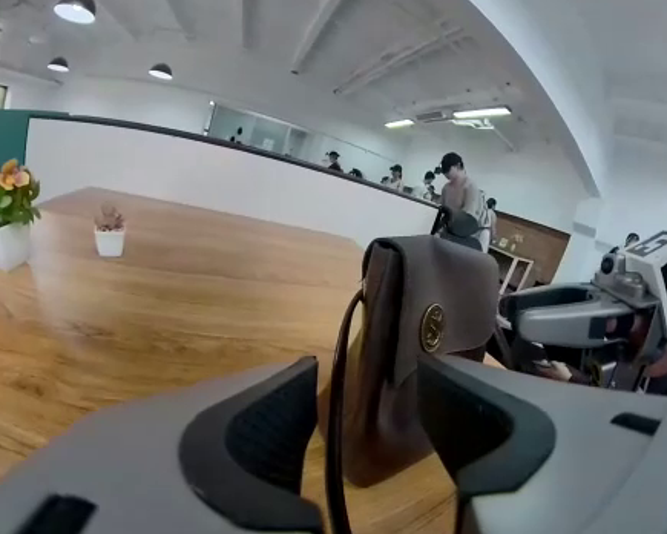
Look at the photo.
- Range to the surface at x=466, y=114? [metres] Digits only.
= 3.126
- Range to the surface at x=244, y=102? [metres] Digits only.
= 4.825
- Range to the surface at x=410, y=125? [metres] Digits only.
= 5.198
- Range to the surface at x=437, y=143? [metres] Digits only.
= 4.834
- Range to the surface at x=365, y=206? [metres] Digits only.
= 0.969
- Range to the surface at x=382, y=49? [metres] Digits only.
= 3.043
